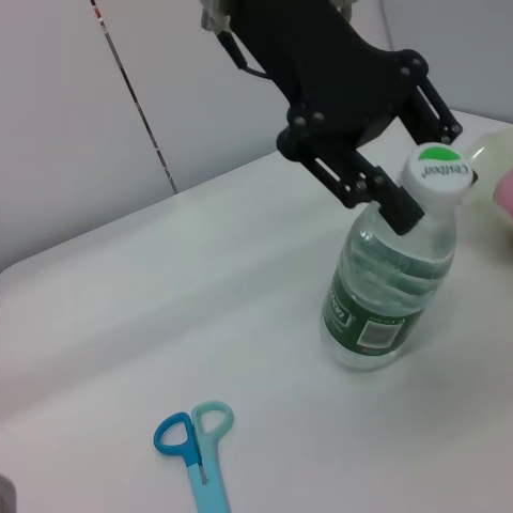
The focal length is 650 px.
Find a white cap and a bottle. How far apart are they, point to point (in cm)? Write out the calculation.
White cap: pixel (436, 176), depth: about 32.8 cm
Bottle: pixel (389, 275), depth: about 36.1 cm
Difference in the image plane: about 5.4 cm
Depth difference = 36.1 - 32.8 = 3.3 cm
Distance = sqrt(difference in the image plane^2 + depth difference^2) = sqrt(5.4^2 + 3.3^2) = 6.3 cm
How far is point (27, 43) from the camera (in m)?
0.783
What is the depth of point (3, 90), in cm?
79.1
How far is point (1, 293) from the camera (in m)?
0.758
